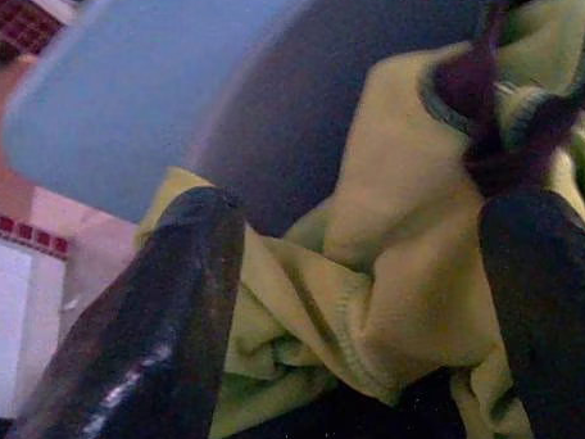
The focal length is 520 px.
> Estimate how far the surface at [55, 50] lies from the surface at [566, 120] in the physical scene. (in millimeters) Answer in JSON.
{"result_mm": 284}
> Estimate how far the surface at [98, 28] lies from the surface at [498, 51] in the physical scene. (in millimeters) Answer in JSON.
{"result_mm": 233}
> Estimate how far the surface at [349, 303] lies from the surface at [137, 105] in the physical scene. (in millimeters) Answer in JSON.
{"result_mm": 229}
> Is the surface at [349, 303] nearer to the camera than the surface at [137, 105], or the other way round? Answer in JSON.
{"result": "surface at [349, 303]"}
> Is the distance from the camera to the surface at [167, 304] greater than the distance to the surface at [55, 50]? Answer in JSON.
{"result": false}
> In this image, is the surface at [498, 51] over 300 millimeters away from the camera? Answer in JSON.
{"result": false}
